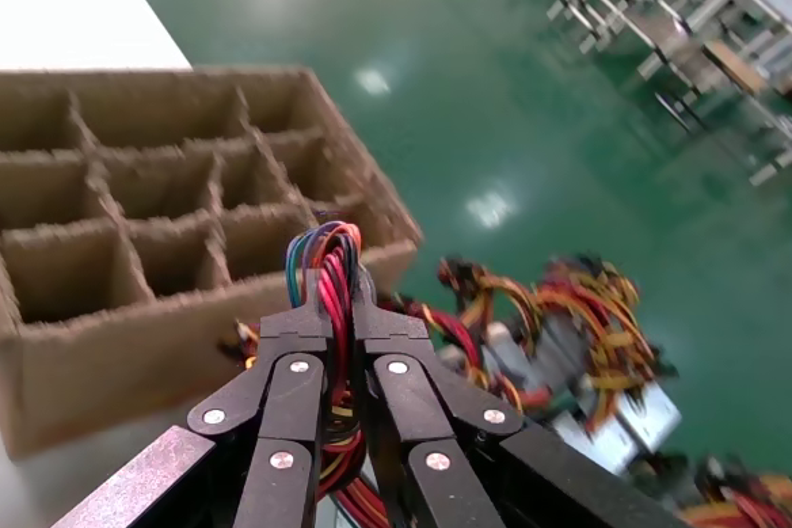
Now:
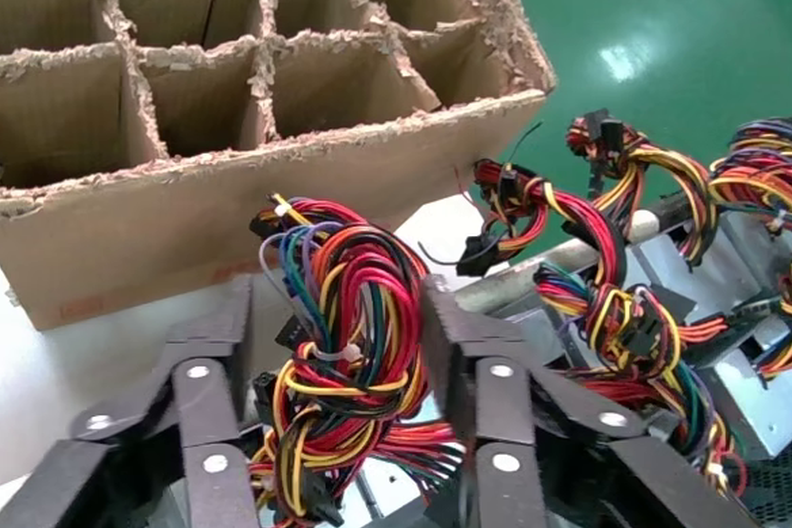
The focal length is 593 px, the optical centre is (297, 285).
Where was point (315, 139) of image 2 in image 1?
[258, 280]
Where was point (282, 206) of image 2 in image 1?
[243, 329]
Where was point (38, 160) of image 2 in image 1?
[44, 309]
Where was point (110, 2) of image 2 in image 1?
[103, 190]
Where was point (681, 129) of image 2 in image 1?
[539, 267]
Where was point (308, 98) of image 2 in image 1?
[245, 254]
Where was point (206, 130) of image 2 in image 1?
[168, 281]
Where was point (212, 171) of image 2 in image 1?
[190, 304]
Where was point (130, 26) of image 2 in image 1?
[118, 206]
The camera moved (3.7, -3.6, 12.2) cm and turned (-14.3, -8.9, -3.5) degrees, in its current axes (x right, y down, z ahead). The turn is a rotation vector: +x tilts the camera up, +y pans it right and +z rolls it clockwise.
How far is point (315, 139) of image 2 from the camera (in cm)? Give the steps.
Match in image 1: (258, 280)
Lens distortion: small
Without the rotation = (258, 280) rotated by (14.3, 8.9, 3.5) degrees = (356, 129)
Shift in x = 356 − 315 = 41 px
Pixels from centre = 356 − 297 = 59 px
Depth = (focal length × move right − pixels from centre × move ahead) ÷ shift = (593 × 3.7 − 59 × 12.2) ÷ 41 = (2194.1 − 719.8) ÷ 41 = 1474.3 ÷ 41 = 36.0 cm
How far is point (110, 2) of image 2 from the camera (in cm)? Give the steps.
Match in image 1: (103, 190)
Lens distortion: small
Without the rotation = (103, 190) rotated by (14.3, 8.9, 3.5) degrees = (201, 26)
Shift in x = 201 − 110 = 91 px
Pixels from centre = 201 − 297 = -96 px
Depth = (focal length × move right − pixels from centre × move ahead) ÷ shift = (593 × 3.7 − (-96) × 12.2) ÷ 91 = (2194.1 − (-1171.2)) ÷ 91 = 3365.3 ÷ 91 = 37.0 cm
